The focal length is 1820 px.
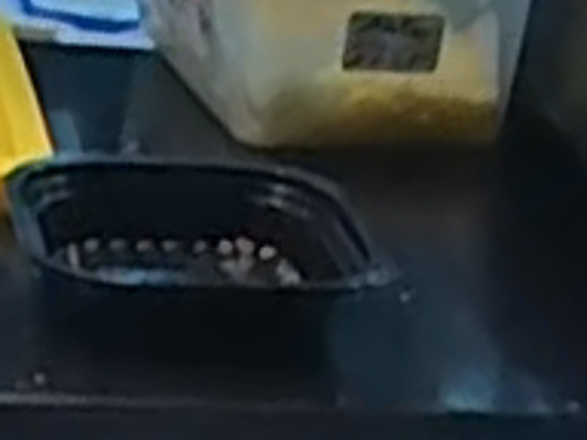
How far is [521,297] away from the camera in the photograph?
0.947 metres

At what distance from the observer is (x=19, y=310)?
0.660 meters

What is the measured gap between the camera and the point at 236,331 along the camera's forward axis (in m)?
0.645

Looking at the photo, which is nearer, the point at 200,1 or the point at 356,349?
the point at 200,1

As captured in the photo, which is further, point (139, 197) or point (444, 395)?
point (444, 395)

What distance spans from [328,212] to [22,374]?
15.6 cm

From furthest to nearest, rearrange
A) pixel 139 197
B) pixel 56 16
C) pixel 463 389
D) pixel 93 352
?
pixel 56 16 → pixel 463 389 → pixel 139 197 → pixel 93 352

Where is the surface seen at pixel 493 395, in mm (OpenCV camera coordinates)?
(109, 95, 997)

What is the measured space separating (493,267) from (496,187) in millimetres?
47

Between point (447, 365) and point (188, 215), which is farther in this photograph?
point (447, 365)

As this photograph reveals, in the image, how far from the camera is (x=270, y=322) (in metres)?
0.650

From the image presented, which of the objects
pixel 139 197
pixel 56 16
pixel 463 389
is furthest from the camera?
pixel 56 16

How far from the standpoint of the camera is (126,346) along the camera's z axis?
0.634 metres

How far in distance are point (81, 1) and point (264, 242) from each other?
494 mm

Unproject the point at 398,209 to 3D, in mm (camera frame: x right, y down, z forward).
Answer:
(59, -6, 1020)

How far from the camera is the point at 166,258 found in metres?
0.720

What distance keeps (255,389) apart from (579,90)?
32.0 cm

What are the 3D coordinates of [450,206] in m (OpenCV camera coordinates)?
(0.085, -0.007, 0.987)

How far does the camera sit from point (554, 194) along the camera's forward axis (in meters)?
0.899

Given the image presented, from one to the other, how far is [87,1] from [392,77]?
0.388m

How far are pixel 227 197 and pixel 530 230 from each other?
24.7 centimetres

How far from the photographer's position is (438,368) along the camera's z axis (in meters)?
1.041

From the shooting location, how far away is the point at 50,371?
2.023 ft
